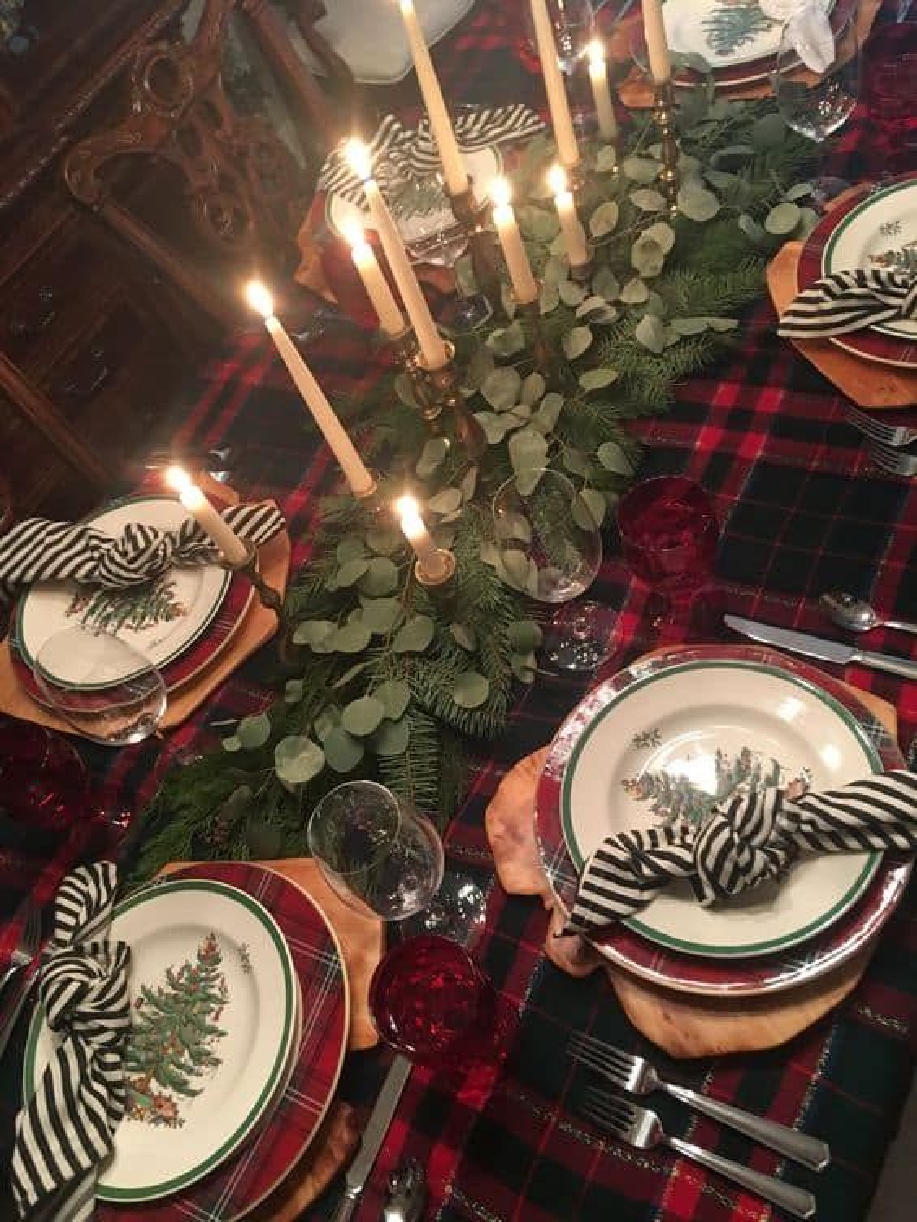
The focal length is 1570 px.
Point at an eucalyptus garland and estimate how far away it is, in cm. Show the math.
Location: (571, 420)
Opposite edges: (142, 875), (766, 108)
Apparent size = √((766 - 142)² + (875 - 108)²) = 989 px
Physical size ≈ 92.2 cm
Depth = focal length · physical size / apparent size = 1570 · 92.2 / 989 = 146.4 cm
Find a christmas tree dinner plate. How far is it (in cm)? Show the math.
Location: (194, 1032)
Opposite edges: (155, 1198), (223, 883)
Apparent size = √((223 - 155)² + (1198 - 883)²) = 322 px
Physical size ≈ 25.1 cm
Depth = focal length · physical size / apparent size = 1570 · 25.1 / 322 = 122.4 cm
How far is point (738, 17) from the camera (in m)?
1.724
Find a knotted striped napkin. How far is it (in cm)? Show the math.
Location: (78, 1057)
Opposite edges: (56, 1219), (101, 862)
Apparent size = √((101 - 56)² + (1219 - 862)²) = 360 px
Physical size ≈ 27.9 cm
Depth = focal length · physical size / apparent size = 1570 · 27.9 / 360 = 121.7 cm
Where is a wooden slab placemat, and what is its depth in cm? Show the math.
Location: (634, 993)
Opposite edges: (485, 824), (804, 1029)
Apparent size = √((804 - 485)² + (1029 - 824)²) = 379 px
Physical size ≈ 27.3 cm
Depth = focal length · physical size / apparent size = 1570 · 27.3 / 379 = 113.1 cm
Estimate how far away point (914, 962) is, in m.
1.111
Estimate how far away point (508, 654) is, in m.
1.357
